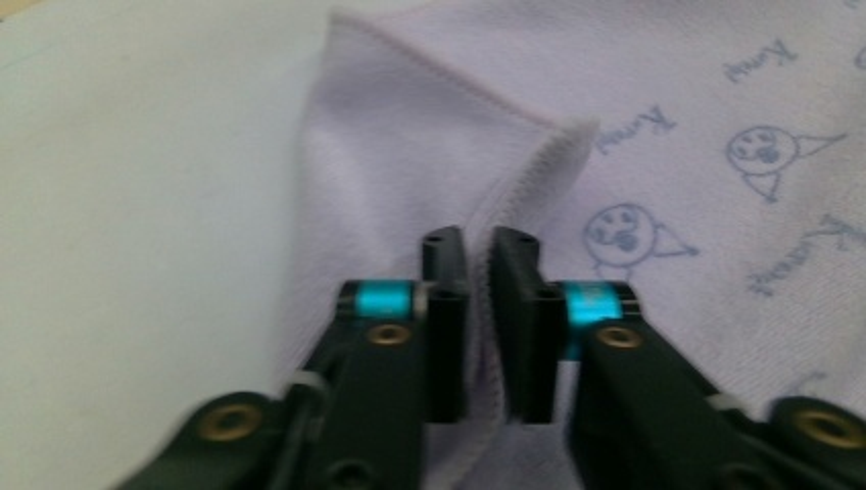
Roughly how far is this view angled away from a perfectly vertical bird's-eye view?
24°
